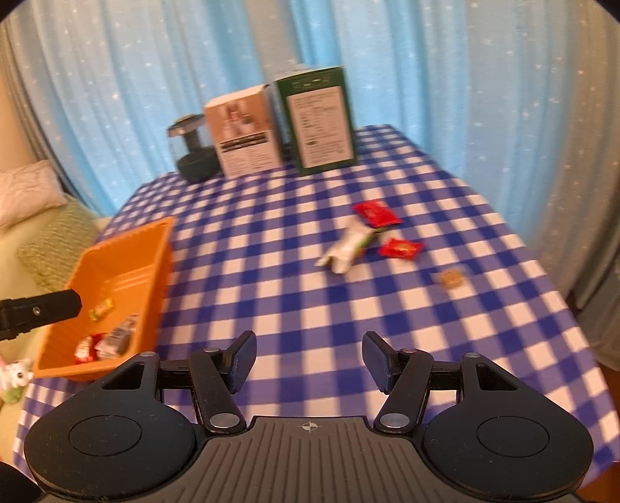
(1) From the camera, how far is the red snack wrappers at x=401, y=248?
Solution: about 344 millimeters
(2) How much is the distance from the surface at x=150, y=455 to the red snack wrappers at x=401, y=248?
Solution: about 341 millimeters
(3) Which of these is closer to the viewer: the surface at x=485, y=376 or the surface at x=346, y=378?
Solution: the surface at x=485, y=376
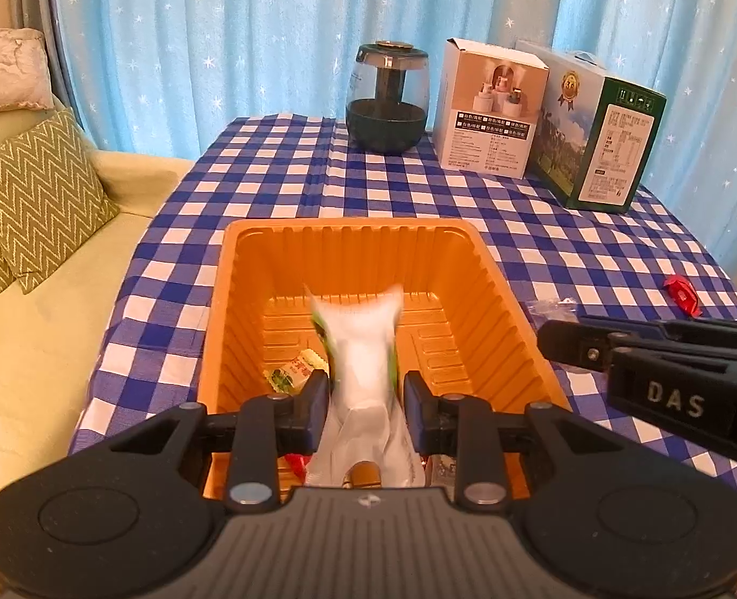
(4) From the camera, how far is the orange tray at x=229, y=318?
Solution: about 252 millimeters
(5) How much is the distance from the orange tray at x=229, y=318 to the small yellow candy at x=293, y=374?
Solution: about 62 millimeters
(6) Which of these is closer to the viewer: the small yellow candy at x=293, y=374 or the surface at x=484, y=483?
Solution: the surface at x=484, y=483
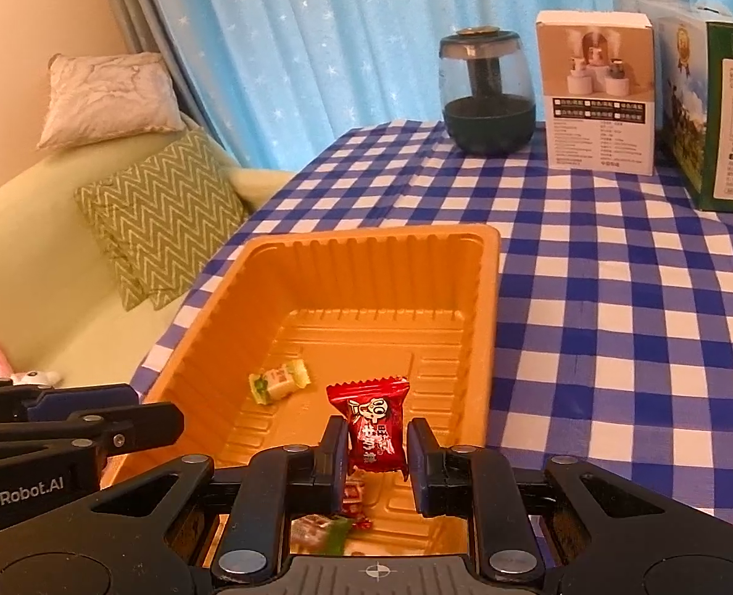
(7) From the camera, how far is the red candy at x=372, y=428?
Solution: about 142 millimeters
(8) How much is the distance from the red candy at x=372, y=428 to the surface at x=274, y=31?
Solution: about 1187 millimeters
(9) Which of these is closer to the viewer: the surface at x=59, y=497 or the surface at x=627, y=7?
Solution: the surface at x=59, y=497
